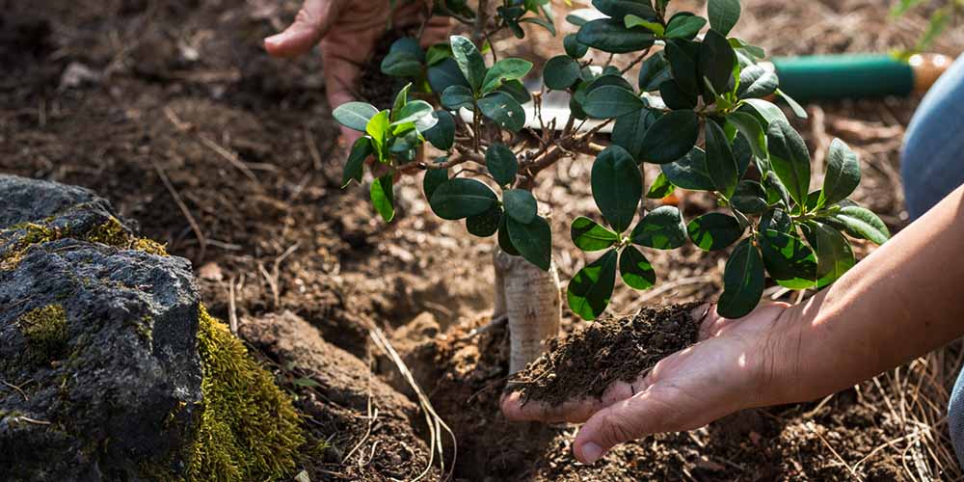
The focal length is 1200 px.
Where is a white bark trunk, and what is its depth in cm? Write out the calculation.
Location: (526, 306)
Edge pixels: (521, 256), (533, 359)
Span in the image = sqrt((533 - 521)^2 + (359 - 256)^2) = 104 px
True span ≈ 5.9 cm
Distance from the camera = focal length * true span / span in the image = 1200 * 5.9 / 104 = 68.1 cm
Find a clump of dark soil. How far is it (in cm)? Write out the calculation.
Location: (606, 355)
Edge pixels: (514, 388), (697, 320)
Span in the image = sqrt((697 - 514)^2 + (388 - 320)^2) = 195 px
True span ≈ 10.5 cm
Distance from the camera = focal length * true span / span in the image = 1200 * 10.5 / 195 = 64.6 cm
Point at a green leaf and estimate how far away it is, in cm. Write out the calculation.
Location: (789, 159)
Edge pixels: (777, 120), (804, 205)
Span in the image = sqrt((804 - 777)^2 + (205 - 120)^2) = 89 px
True span ≈ 4.3 cm
Distance from the camera = focal length * true span / span in the image = 1200 * 4.3 / 89 = 58.0 cm
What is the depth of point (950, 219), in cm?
55.9
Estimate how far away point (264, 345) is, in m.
0.70
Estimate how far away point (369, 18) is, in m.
0.78
